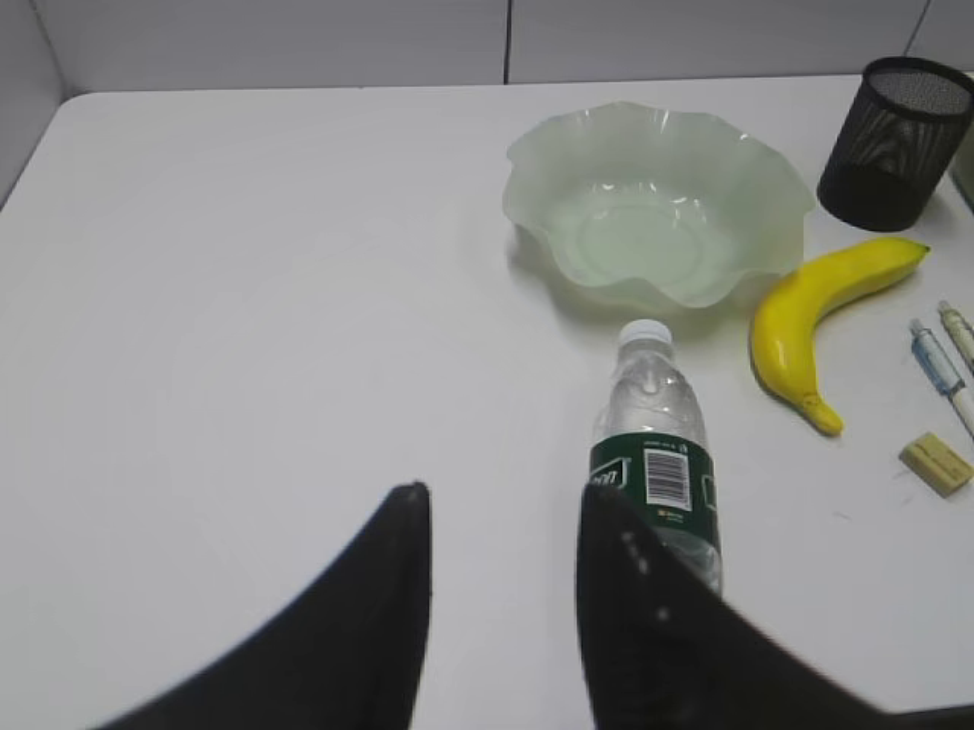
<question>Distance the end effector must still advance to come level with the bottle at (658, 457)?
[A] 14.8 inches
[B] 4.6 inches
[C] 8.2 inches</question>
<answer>[C]</answer>
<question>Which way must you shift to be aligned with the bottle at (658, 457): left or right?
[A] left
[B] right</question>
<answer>[B]</answer>
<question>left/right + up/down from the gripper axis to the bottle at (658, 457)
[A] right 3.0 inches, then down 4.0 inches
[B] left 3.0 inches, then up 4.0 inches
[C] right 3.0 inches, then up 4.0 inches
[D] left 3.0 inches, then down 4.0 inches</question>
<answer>[A]</answer>
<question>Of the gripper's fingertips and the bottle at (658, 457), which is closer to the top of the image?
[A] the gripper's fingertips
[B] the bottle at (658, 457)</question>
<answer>[B]</answer>
